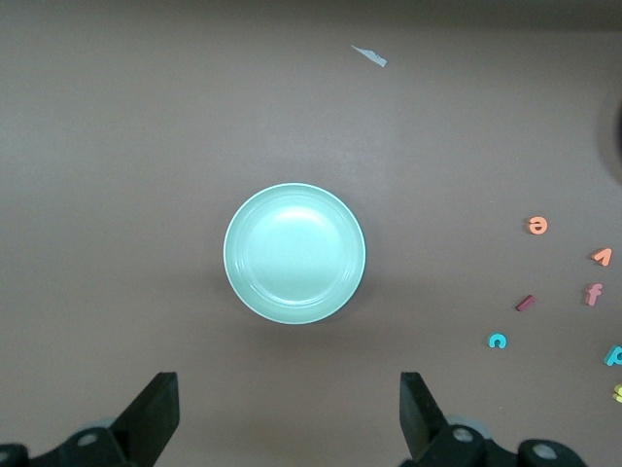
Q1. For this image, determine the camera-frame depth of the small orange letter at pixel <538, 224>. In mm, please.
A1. 532 millimetres

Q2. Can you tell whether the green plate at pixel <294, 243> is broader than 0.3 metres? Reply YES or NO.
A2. NO

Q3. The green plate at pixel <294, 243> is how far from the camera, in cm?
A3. 54.0 centimetres

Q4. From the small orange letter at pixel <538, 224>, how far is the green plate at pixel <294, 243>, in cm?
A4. 34.8 centimetres

